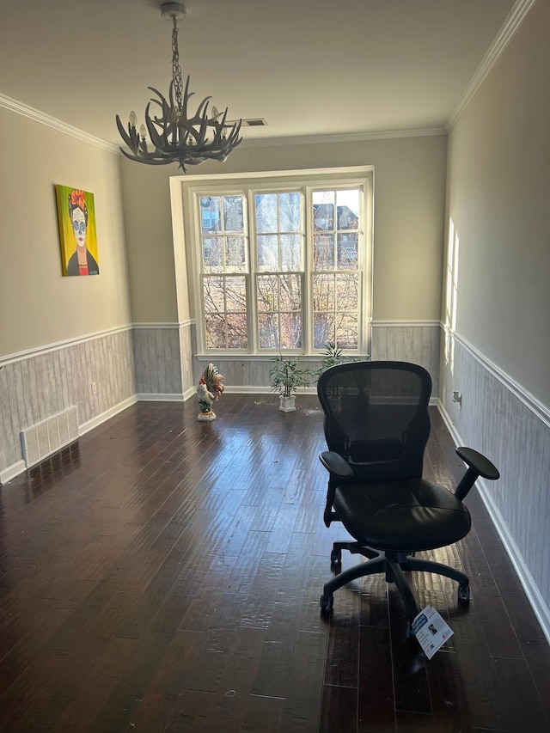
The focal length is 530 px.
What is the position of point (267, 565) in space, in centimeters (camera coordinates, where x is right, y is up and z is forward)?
(-4, -98, 261)

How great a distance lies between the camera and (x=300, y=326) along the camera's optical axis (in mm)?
6078

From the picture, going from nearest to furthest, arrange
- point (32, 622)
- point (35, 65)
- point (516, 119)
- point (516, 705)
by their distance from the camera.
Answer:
1. point (516, 705)
2. point (32, 622)
3. point (516, 119)
4. point (35, 65)

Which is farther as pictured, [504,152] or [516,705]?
[504,152]

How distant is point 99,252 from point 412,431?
3.87 m

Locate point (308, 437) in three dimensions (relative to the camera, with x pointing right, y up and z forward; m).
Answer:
(0.29, -0.62, 4.55)

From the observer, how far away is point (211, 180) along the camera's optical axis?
5.79 meters

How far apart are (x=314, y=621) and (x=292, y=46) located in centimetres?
304

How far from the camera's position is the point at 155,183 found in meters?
5.58

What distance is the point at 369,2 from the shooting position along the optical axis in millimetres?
2539

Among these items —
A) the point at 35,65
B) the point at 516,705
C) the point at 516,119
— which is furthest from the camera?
the point at 35,65

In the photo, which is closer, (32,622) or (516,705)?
(516,705)

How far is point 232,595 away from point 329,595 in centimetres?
45

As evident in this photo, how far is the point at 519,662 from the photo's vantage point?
76.3 inches

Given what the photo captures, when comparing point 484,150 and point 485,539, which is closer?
point 485,539

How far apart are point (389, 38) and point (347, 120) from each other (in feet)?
5.91

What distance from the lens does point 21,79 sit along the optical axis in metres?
3.44

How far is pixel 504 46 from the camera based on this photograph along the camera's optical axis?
2951mm

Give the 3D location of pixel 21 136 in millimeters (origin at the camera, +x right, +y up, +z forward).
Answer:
(-1917, 1744, 3982)

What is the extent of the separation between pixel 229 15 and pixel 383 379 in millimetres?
1977

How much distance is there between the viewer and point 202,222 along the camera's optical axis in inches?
238

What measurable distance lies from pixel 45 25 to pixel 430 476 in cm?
350

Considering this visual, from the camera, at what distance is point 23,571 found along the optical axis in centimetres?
262
